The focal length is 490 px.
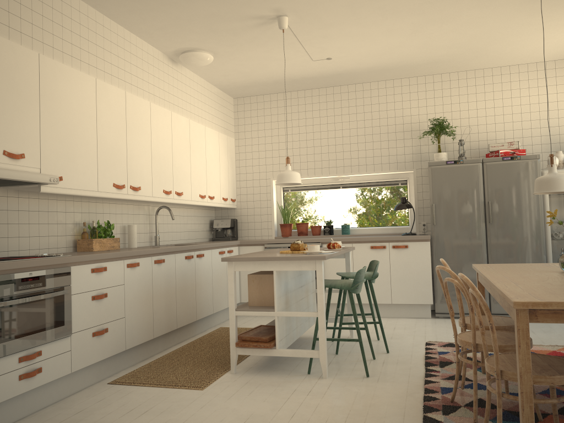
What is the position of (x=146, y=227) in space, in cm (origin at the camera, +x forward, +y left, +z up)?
(513, 143, -21)

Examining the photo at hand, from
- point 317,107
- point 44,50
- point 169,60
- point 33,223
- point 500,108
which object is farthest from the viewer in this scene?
point 317,107

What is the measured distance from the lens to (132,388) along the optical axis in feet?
11.0

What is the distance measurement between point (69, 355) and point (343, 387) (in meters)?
1.81

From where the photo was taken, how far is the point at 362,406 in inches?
113

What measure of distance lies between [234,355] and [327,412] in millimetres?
1022

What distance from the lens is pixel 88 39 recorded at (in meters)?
3.88

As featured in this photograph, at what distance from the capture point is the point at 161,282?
432 centimetres

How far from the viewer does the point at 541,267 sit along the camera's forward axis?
3.12 meters

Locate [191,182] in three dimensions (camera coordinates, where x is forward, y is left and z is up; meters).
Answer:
(5.44, 1.01, 0.29)

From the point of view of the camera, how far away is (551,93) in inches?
222

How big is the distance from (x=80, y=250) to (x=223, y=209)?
2.89 meters

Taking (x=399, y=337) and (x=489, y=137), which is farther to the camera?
(x=489, y=137)

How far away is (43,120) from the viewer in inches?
132

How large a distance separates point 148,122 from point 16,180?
69.6 inches

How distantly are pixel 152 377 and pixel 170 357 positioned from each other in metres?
0.56

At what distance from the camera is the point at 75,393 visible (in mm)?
3304

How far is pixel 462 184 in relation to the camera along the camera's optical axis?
5.40m

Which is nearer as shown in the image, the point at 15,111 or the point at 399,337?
the point at 15,111

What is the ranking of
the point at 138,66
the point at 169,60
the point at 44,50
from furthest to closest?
1. the point at 169,60
2. the point at 138,66
3. the point at 44,50

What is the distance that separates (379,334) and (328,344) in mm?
639

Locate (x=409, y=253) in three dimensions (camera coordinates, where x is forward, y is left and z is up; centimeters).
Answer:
(550, -144, -51)

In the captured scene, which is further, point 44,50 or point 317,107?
point 317,107
